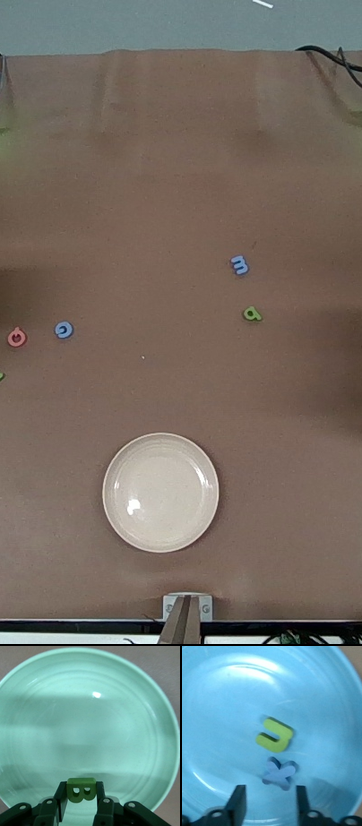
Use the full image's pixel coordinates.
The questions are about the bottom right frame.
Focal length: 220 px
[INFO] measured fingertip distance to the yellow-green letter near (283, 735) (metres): 0.055
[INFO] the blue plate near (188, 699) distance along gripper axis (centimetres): 1.4
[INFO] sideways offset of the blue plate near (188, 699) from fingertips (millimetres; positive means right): -66
